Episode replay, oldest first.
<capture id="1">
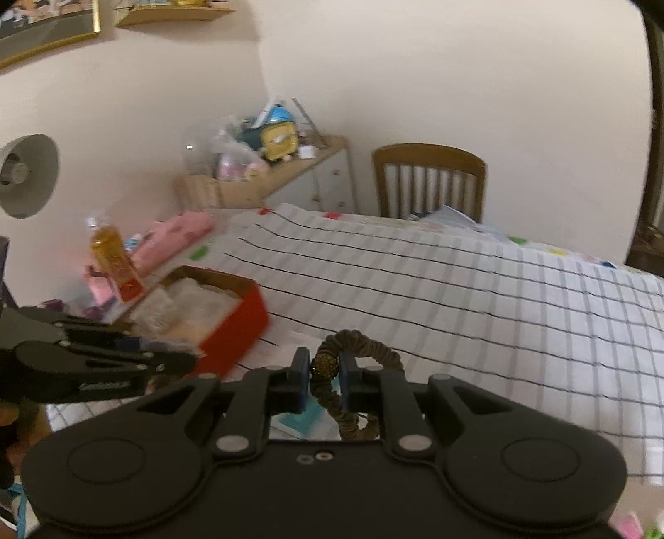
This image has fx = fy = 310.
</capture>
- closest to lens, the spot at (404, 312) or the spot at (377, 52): The spot at (404, 312)
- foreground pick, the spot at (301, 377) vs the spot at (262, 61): The spot at (301, 377)
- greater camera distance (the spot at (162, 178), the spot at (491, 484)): The spot at (162, 178)
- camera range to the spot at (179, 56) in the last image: 30 inches
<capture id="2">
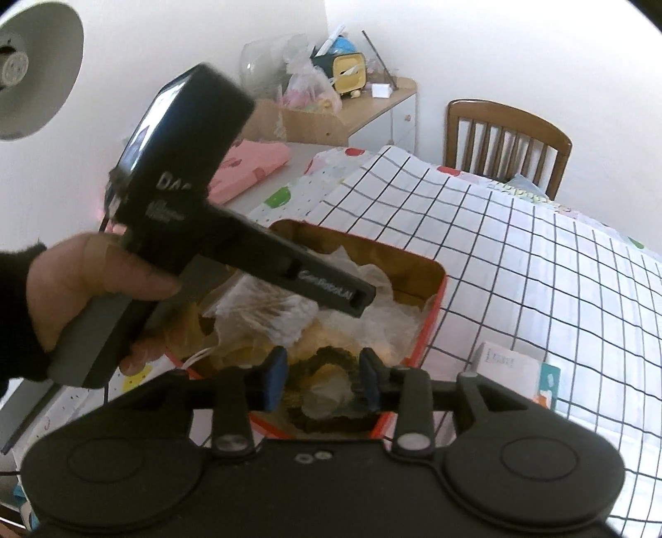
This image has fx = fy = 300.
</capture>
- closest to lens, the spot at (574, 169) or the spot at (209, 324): The spot at (209, 324)
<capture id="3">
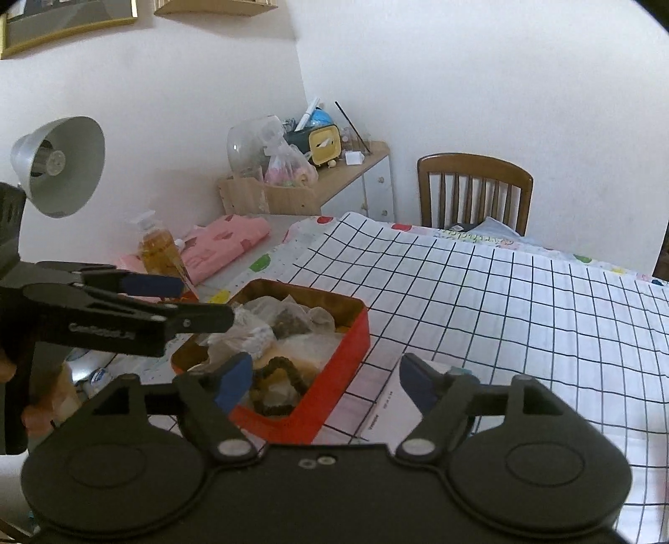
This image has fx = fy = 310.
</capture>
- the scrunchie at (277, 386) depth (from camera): 12 inches
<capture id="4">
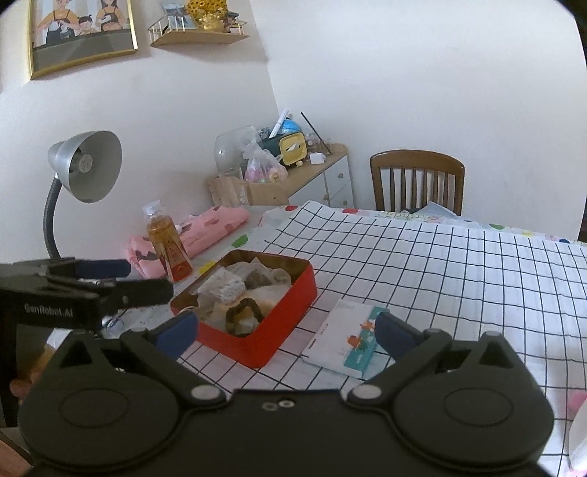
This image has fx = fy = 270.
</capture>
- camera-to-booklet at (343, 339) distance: 13 inches
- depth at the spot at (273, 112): 51 inches
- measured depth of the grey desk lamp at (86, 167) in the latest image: 16 inches
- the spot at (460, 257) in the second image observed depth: 13 inches
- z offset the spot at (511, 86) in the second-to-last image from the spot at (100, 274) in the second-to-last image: 24 inches
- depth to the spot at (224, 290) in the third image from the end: 10 inches
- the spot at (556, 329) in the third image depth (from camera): 13 inches
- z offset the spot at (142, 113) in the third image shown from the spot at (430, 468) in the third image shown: 22 inches
